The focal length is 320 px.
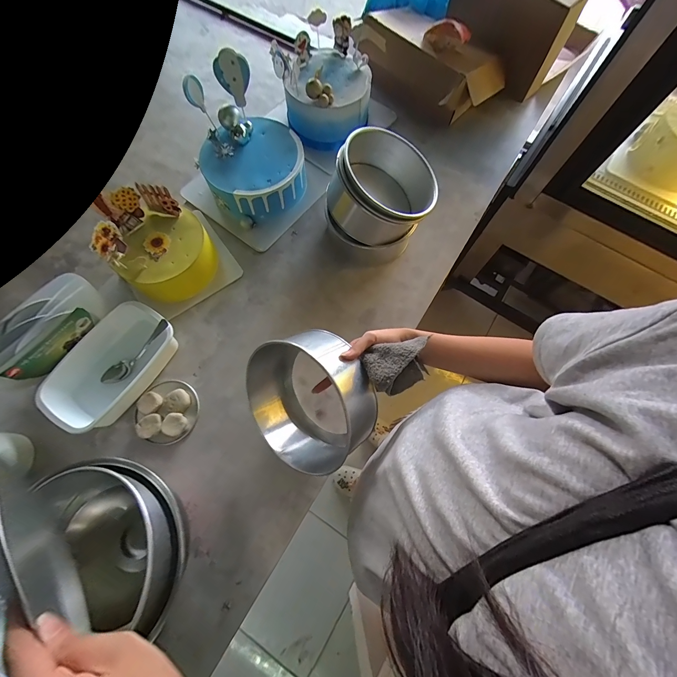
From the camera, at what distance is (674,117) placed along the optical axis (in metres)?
0.831

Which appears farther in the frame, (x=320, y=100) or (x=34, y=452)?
(x=320, y=100)

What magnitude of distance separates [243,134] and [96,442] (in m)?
0.665

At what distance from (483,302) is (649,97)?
770mm

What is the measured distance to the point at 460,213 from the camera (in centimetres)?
73.0

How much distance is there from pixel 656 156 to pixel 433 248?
0.672m

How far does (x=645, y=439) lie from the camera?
158 millimetres

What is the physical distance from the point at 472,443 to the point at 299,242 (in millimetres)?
549

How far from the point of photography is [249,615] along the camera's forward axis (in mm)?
1027

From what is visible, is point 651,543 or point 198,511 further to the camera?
point 198,511

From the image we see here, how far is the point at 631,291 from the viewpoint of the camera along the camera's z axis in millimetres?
893

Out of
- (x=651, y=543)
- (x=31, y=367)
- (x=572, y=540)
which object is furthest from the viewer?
(x=31, y=367)

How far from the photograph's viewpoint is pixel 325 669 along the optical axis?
99.2 centimetres

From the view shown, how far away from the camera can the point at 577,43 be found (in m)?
0.910

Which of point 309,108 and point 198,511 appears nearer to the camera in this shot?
point 198,511

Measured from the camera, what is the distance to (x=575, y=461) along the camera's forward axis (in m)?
0.185

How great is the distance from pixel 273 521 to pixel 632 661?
0.505m

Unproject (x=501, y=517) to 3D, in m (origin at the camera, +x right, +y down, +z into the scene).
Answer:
(0.107, 0.118, 0.207)

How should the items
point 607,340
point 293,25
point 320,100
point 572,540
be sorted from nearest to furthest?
point 572,540
point 607,340
point 320,100
point 293,25

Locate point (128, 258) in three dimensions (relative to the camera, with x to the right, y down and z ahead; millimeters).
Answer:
(-386, -146, 580)

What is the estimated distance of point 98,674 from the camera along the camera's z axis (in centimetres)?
18.8

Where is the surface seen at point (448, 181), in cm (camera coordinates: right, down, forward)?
(25.7, -36.9, 74.0)

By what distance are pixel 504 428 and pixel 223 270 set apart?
1.962 feet
